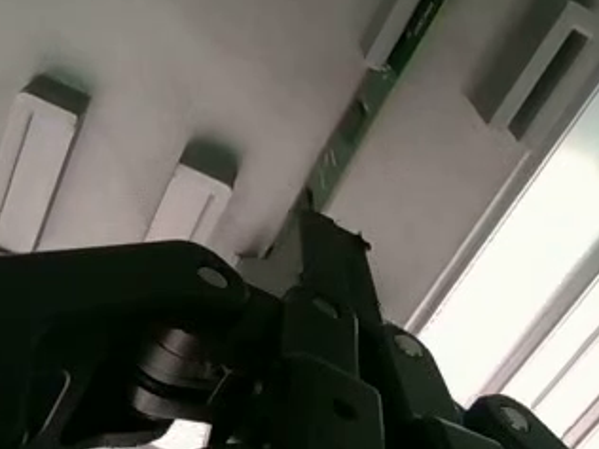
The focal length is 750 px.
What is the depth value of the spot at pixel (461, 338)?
Roughly 0.261 m
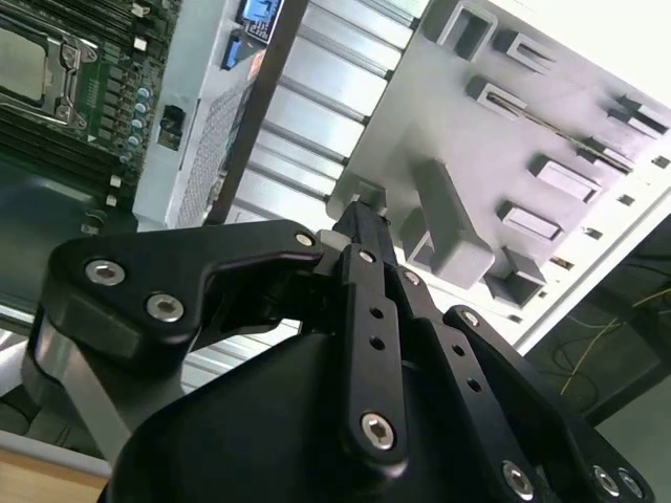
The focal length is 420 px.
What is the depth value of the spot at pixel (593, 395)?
Roughly 1.705 m
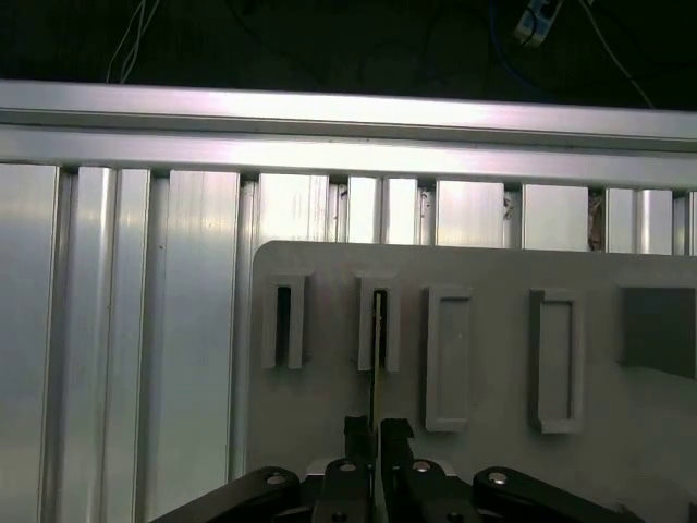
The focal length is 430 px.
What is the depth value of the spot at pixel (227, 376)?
Roughly 0.188 m
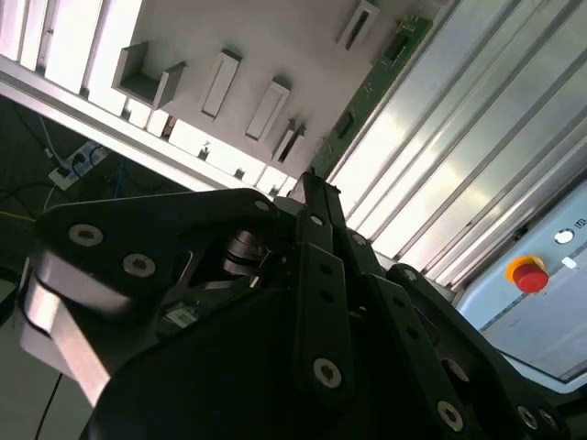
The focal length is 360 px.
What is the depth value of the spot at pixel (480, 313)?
Roughly 0.407 m
